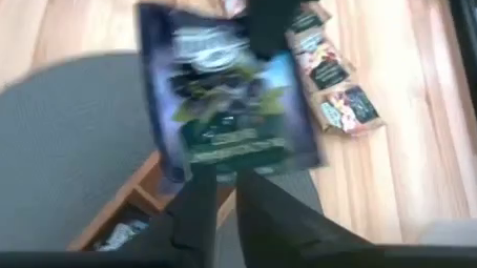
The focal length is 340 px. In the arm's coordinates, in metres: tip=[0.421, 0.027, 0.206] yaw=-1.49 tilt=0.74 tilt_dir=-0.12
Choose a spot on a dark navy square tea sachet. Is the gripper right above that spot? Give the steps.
Dark navy square tea sachet: pixel (228, 110)
Where the gripper would land: (164, 228)
Error right in the image ≈ 0.004 m
Error up in the image ≈ 0.031 m
Image right, in the arm's axes = (cos(yaw), sin(yaw)) = (cos(-1.49), sin(-1.49)) = (0.081, -0.997)
Image up, in the arm's axes = (-sin(yaw), cos(yaw)) = (0.997, 0.081)
Move = error right · image right + error up · image up = 0.004 · (0.081, -0.997) + 0.031 · (0.997, 0.081) = (0.031, -0.001) m
Target = tip + move = (0.421, 0.027) + (0.031, -0.001) = (0.452, 0.026) m
Length of the move = √(0.031² + (-0.001)²) = 0.031 m
Lined up (within 0.02 m)? 0.031 ≥ 0.02, so no
